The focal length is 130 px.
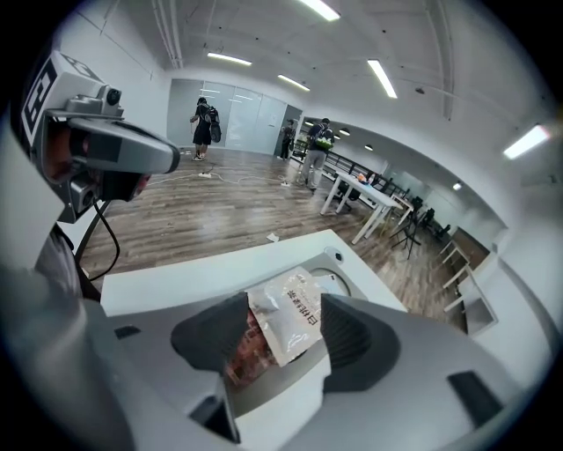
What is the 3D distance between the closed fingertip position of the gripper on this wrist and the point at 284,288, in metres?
0.059

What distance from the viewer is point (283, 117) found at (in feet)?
14.769

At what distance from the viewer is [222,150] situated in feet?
13.281

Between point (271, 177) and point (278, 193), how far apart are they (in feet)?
2.655

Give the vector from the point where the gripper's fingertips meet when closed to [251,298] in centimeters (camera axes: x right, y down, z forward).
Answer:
(-2.9, 2.5, 3.2)

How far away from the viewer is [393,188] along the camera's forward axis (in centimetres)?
393.0

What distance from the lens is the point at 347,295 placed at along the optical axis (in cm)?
17.7

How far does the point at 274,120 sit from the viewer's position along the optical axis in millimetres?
4419

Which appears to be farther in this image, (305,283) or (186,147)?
(186,147)

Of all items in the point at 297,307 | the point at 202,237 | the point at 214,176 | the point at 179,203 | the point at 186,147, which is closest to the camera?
the point at 297,307

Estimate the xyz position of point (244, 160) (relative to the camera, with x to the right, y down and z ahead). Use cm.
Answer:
(-112.9, -197.5, 351.8)

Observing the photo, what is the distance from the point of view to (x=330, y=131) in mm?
2137

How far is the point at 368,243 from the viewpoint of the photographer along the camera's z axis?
6.408 feet

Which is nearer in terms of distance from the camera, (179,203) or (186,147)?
(179,203)

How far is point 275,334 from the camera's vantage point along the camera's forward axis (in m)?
0.114

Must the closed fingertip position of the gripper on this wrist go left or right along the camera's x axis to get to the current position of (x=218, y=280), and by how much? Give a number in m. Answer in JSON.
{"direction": "left", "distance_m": 0.104}

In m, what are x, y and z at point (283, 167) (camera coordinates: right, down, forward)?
(0.019, -1.963, 4.038)

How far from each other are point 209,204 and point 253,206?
593 millimetres

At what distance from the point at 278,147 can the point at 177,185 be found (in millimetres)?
4850

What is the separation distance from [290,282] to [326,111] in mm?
6160

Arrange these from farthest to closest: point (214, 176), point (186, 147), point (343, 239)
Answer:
point (186, 147) > point (214, 176) > point (343, 239)

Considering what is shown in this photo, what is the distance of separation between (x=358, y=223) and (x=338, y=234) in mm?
862

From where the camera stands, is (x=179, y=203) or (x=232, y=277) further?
(x=179, y=203)

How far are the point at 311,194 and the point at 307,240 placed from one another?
267.4 cm

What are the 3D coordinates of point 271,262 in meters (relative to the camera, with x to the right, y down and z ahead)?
(-0.024, 0.069, 0.272)

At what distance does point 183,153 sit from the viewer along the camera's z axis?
295.0 cm

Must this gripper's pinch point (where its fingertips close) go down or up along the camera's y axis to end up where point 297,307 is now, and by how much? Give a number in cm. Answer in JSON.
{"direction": "down", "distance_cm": 4.2}
